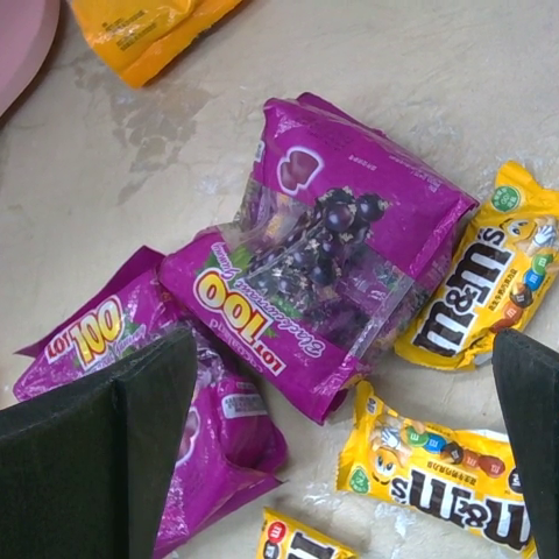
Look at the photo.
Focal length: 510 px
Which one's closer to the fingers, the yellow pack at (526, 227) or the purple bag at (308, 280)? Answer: The purple bag
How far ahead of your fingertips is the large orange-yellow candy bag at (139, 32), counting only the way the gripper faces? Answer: About 304 mm
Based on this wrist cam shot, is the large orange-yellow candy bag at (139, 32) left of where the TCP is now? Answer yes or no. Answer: Yes
